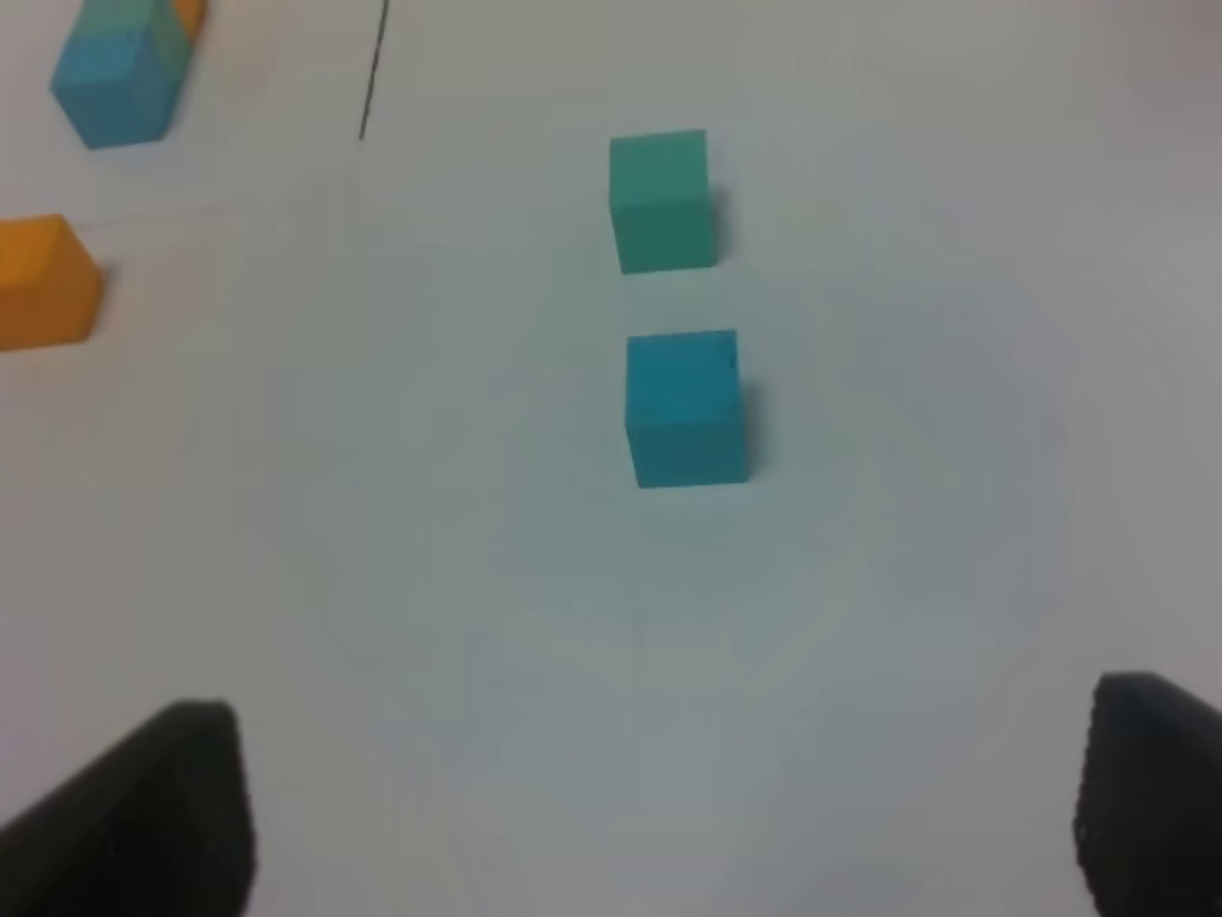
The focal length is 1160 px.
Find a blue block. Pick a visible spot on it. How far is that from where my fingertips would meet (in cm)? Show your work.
Where the fingertips would meet: pixel (639, 749), depth: about 12.0 cm
Blue block: pixel (684, 419), depth: about 37.4 cm
Forward = object depth - fingertip depth = 37.4 - 12.0 = 25.4 cm
Right of the fingertips: about 2.0 cm
Down from the fingertips: about -4.3 cm
Distance = sqrt(forward^2 + right^2 + down^2) = sqrt(25.4^2 + 2.0^2 + (-4.3)^2) = 25.8 cm
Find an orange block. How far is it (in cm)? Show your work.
Position in the image: (48, 272)
Opposite edges: (51, 216), (51, 344)
Apparent span = 344 - 216 = 128 px
True span: about 4.9 cm
Distance = focal length * true span / apparent span = 1160 * 4.9 / 128 = 44.4 cm
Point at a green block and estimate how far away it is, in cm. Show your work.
Position in the image: (659, 170)
Opposite edges: (654, 136), (668, 267)
Apparent span = sqrt((668 - 654)^2 + (267 - 136)^2) = 132 px
True span: about 5.1 cm
Distance = focal length * true span / apparent span = 1160 * 5.1 / 132 = 44.8 cm
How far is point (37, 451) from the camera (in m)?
0.424
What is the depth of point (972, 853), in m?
0.324
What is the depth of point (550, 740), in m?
0.351
